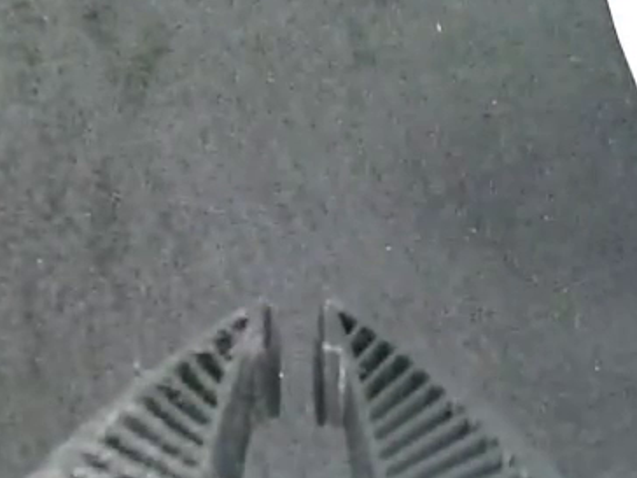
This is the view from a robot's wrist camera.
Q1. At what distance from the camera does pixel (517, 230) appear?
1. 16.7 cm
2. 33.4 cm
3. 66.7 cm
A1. 1. 16.7 cm

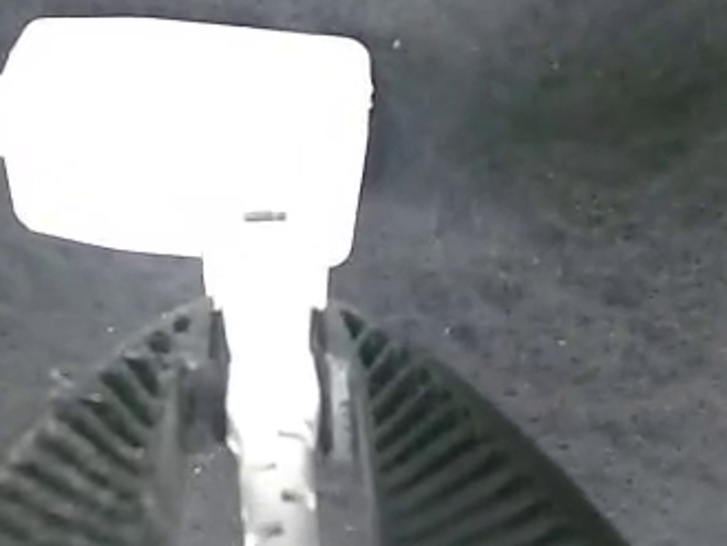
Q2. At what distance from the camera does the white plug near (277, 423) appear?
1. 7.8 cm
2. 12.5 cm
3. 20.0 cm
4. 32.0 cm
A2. 2. 12.5 cm

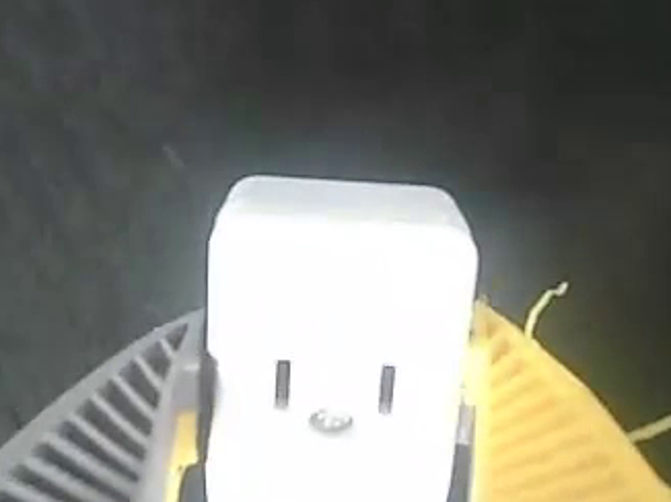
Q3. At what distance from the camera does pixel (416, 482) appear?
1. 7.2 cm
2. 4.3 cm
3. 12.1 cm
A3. 3. 12.1 cm

